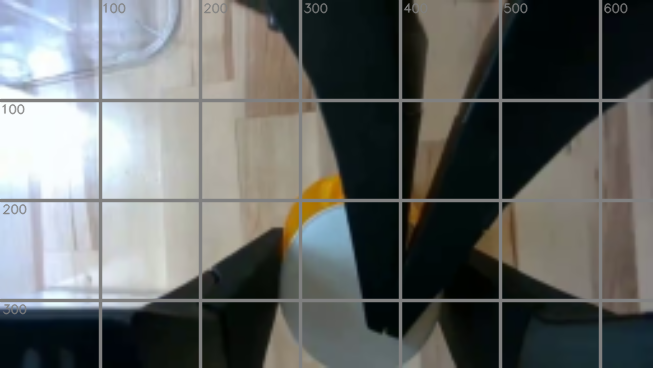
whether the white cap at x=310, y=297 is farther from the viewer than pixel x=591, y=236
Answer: Nope.
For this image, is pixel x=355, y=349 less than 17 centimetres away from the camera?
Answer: Yep.
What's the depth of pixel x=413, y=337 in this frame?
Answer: Around 8.2 centimetres.
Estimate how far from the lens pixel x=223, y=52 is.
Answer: Around 18.0 centimetres.
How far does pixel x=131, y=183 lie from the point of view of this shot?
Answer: Around 19.4 centimetres.
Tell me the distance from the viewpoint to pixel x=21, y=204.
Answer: Around 21.1 centimetres.
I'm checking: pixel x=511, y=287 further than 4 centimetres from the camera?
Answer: Yep.
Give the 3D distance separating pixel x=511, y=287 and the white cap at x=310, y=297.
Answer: Around 4.7 centimetres.
